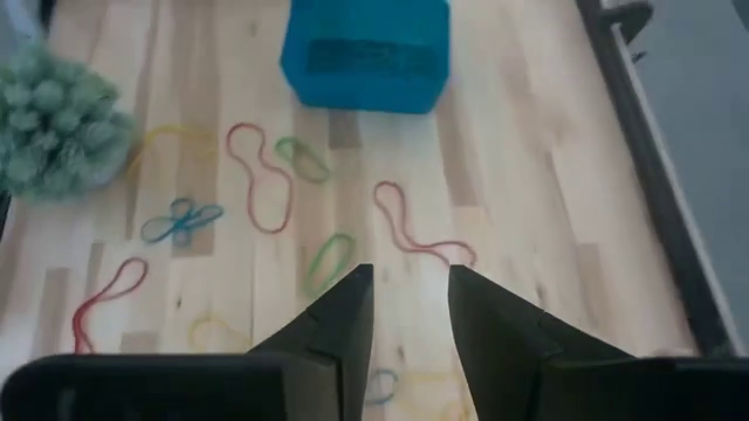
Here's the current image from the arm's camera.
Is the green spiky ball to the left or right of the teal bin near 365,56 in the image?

Left

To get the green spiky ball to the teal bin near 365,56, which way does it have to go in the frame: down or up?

Up

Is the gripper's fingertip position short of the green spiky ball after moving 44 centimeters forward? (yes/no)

No

